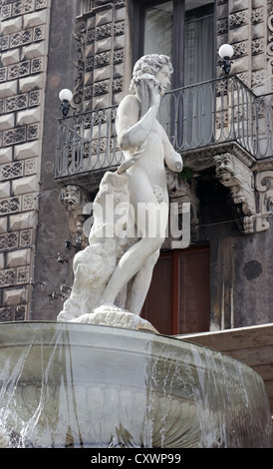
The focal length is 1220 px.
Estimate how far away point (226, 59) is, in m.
15.73
